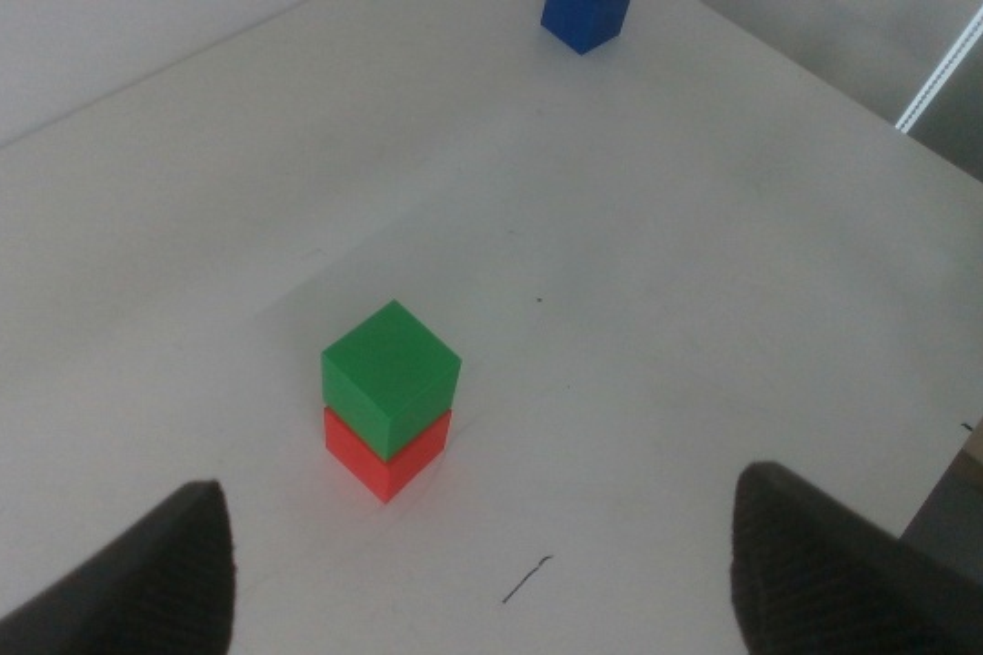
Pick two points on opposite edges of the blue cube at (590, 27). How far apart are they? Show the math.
Physical size ≈ 6.7 cm
Opposite edges: (545, 27), (621, 27)
Size in pixels = 621 − 545 = 76 px
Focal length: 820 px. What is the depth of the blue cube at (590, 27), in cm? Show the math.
Distance from the camera = focal length × physical size / size in pixels = 820 × 6.7 / 76 = 72.3 cm
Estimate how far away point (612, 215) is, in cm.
62.5
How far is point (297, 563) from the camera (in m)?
0.47
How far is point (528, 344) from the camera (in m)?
0.56
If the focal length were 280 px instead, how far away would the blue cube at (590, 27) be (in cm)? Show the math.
Distance from the camera = focal length × physical size / size in pixels = 280 × 6.7 / 76 = 24.7 cm
